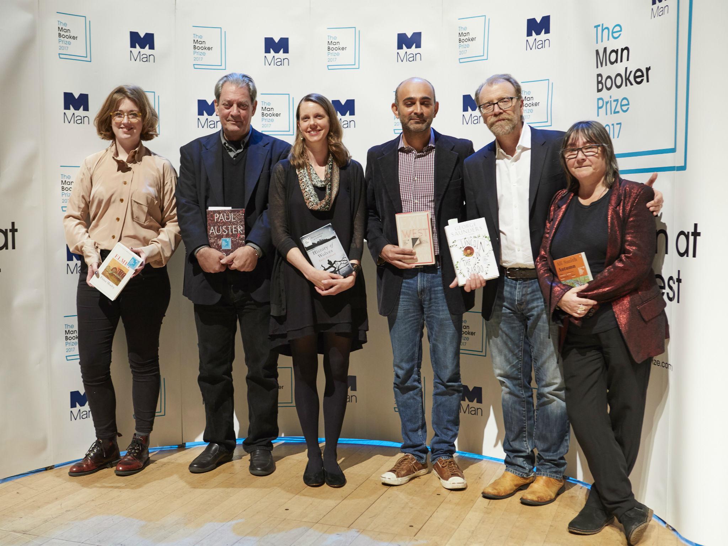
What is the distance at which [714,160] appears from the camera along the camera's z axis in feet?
8.53

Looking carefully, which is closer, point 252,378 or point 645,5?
point 645,5

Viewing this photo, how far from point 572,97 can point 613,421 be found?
5.84 ft

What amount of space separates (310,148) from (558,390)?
1.80m

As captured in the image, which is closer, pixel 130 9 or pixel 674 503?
pixel 674 503

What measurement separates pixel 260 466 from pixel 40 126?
94.2 inches

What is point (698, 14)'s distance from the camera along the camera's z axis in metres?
2.64

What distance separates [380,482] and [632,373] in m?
1.52

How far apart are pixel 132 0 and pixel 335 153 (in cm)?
183

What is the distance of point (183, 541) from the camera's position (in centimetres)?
276

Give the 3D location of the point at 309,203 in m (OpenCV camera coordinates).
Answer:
(-0.28, -0.36, 3.21)

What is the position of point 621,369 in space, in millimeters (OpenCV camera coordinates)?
(1134, 427, 2713)

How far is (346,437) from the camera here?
4305mm

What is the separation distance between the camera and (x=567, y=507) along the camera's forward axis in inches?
122

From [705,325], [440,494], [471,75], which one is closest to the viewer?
[705,325]

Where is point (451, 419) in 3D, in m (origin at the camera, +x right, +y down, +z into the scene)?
(0.48, 0.80, 3.39)

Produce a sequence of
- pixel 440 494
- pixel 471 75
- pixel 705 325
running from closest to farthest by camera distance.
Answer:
pixel 705 325
pixel 440 494
pixel 471 75

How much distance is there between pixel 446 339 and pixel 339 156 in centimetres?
114

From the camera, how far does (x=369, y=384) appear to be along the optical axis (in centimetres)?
427

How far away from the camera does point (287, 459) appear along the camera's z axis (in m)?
3.86

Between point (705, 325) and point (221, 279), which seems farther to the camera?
point (221, 279)

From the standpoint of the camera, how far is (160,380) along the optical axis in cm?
405

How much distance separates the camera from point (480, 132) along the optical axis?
12.9 ft
